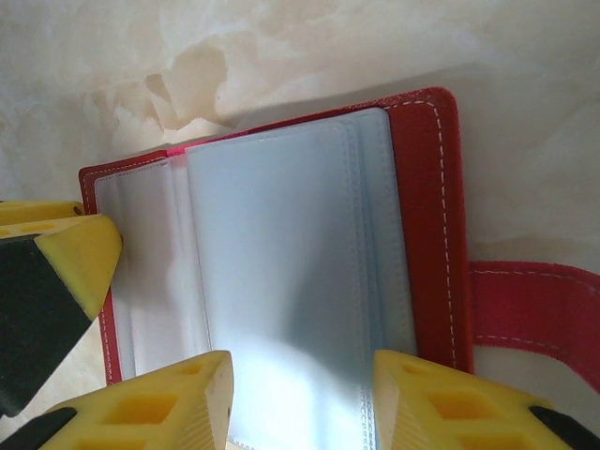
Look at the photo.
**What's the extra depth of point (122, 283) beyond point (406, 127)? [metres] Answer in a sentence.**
Point (122, 283) sits 0.074 m further back.

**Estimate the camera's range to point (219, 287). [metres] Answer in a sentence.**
It's about 0.120 m away.

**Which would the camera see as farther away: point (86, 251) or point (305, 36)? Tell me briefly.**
Point (86, 251).

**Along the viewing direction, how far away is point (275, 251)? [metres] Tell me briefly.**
Roughly 0.106 m.

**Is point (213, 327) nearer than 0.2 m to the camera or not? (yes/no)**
Yes

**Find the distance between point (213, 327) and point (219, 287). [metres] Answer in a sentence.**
I'd say 0.016 m.

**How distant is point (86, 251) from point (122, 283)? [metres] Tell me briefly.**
Estimated: 0.035 m.

